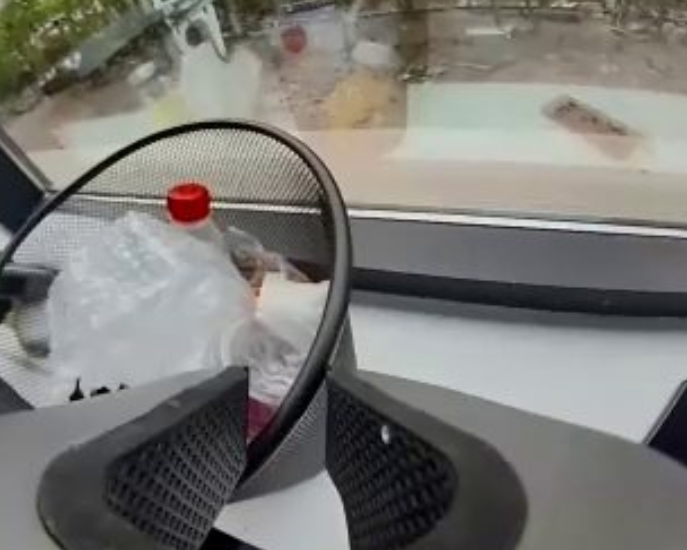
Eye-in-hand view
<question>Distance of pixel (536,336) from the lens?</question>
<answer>31.4 cm.</answer>
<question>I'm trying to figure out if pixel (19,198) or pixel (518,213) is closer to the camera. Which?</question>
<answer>Pixel (518,213).</answer>
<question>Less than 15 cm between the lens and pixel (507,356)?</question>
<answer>No.</answer>
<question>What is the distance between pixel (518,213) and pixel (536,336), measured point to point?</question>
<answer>11.4 cm.</answer>
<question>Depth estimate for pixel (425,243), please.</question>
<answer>32.3 cm.</answer>
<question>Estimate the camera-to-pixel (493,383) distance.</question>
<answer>30.5 cm.</answer>
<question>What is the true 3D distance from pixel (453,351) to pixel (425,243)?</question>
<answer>10.3 cm.</answer>
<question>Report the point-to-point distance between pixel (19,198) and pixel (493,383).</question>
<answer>77.5 cm.</answer>
